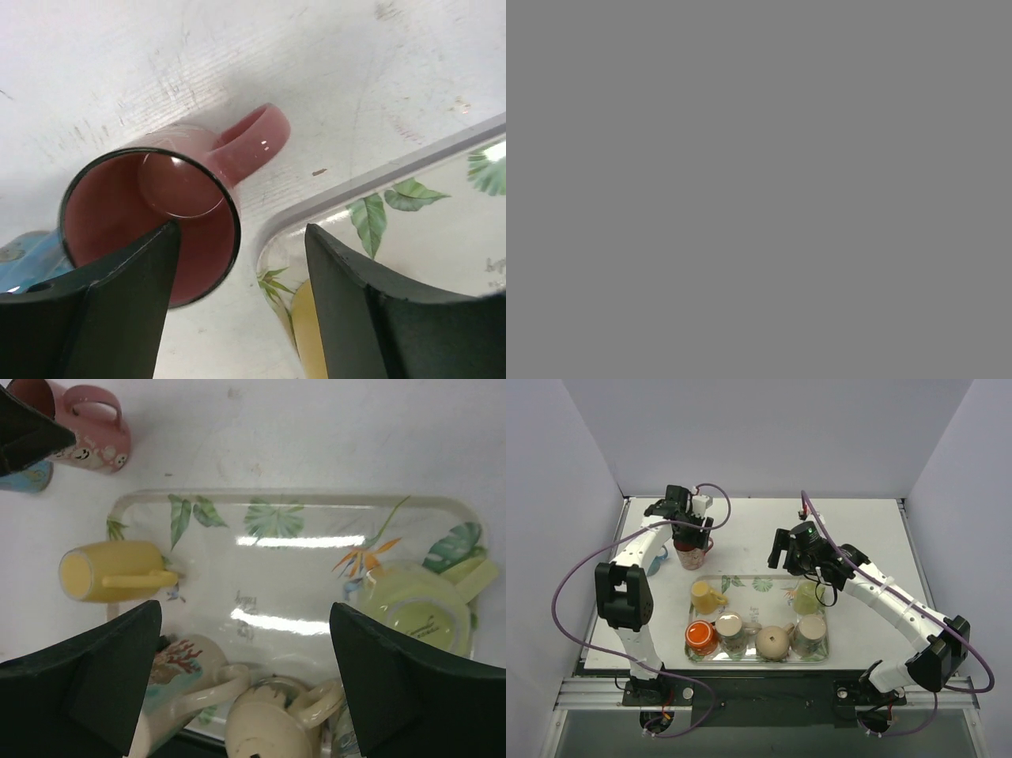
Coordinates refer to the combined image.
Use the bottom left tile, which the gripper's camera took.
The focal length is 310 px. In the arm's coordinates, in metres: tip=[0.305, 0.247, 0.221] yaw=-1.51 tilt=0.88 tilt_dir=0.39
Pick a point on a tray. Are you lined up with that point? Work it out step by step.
Tray: at (245, 608)
Where the gripper would land, going straight down: (317, 575)
Error right in the picture ≈ -0.087 m
Error up in the picture ≈ -0.042 m
Picture right, in the arm's axes = (cos(yaw), sin(yaw)) = (cos(-1.51), sin(-1.51)) = (0.061, -0.998)
Picture up, in the arm's axes = (-sin(yaw), cos(yaw)) = (0.998, 0.061)
Move = error right × picture right + error up × picture up = -0.087 × (0.061, -0.998) + (-0.042) × (0.998, 0.061) = (-0.047, 0.084) m
Goal = tip + move = (0.305, 0.247) + (-0.047, 0.084) = (0.258, 0.331) m
Length of the move = √((-0.047)² + 0.084²) = 0.096 m
Lined up (within 0.02 m)? 0.096 ≥ 0.02, so no
